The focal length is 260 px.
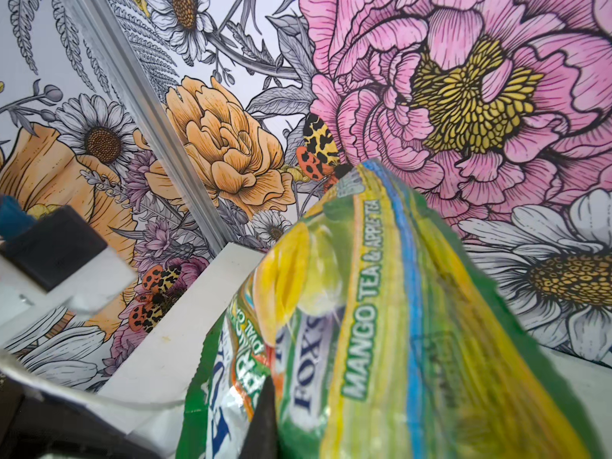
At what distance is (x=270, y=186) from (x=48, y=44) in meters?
0.338

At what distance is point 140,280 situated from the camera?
49.2 centimetres

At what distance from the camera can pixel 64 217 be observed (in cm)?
11.3

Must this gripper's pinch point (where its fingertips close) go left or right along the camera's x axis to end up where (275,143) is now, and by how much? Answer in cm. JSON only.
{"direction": "left", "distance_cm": 3.9}

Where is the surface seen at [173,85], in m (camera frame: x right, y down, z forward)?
(-0.205, -0.206, 0.391)

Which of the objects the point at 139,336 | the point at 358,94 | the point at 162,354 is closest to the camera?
the point at 358,94

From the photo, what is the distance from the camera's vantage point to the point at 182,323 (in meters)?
0.487

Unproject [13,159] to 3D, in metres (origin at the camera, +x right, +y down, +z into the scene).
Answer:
(-0.382, -0.086, 0.315)

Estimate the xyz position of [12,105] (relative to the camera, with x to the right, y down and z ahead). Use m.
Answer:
(-0.371, -0.146, 0.308)

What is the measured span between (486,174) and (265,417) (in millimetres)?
287

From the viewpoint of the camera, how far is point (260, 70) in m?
0.308

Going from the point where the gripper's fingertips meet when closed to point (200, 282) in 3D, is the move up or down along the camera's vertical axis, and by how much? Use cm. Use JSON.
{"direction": "down", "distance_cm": 5.6}

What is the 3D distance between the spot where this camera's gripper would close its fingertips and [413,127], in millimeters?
255

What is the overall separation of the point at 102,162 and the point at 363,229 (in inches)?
18.88

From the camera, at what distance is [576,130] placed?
21.5 cm

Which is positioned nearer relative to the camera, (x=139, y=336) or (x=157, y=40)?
(x=157, y=40)

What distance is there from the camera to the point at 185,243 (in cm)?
56.1

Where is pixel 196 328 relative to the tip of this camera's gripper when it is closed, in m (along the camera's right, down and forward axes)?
(-0.205, 0.123, 0.381)

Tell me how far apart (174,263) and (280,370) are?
557mm

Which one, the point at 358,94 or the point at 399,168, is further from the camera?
the point at 399,168

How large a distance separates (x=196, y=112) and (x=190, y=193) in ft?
0.560

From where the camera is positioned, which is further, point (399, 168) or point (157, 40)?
point (157, 40)

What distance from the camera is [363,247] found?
8.5 centimetres

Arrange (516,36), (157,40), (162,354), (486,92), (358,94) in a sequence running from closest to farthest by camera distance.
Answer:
(516,36), (486,92), (358,94), (157,40), (162,354)

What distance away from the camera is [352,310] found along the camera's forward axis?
0.237ft

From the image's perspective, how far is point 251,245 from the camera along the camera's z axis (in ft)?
1.933

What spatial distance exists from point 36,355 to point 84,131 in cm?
33.7
